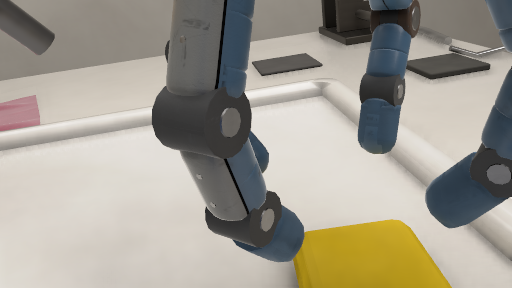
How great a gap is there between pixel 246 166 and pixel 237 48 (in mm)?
36

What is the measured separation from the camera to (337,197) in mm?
367

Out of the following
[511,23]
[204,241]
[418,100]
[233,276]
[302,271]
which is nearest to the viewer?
[511,23]

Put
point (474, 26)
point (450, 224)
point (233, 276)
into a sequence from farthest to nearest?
point (474, 26) > point (233, 276) > point (450, 224)

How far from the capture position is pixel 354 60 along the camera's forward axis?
2.763 ft

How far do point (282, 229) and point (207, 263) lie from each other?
0.545 ft

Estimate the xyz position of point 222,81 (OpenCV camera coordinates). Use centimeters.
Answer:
(-0.9, -1.7, 12.0)

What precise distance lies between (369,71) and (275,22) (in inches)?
66.01

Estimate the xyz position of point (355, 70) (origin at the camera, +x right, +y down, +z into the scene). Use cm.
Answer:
(17.6, -13.0, 77.3)

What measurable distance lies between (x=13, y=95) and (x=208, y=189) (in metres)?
0.95

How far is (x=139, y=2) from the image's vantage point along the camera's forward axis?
1736mm

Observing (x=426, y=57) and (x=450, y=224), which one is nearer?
(x=450, y=224)

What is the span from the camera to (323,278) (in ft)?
0.79

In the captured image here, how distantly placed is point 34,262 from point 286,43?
0.87 m

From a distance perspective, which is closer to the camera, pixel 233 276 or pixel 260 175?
pixel 260 175

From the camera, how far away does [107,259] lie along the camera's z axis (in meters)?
0.33

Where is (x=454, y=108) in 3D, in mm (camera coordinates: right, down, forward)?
(249, -44, 547)

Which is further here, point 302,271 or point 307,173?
point 307,173

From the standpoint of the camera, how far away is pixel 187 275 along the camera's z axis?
29.8cm

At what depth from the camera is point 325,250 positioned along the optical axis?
26.3 cm

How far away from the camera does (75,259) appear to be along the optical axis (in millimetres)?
332

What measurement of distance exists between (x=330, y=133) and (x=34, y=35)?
32.0 centimetres

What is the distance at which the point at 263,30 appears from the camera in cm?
185.6
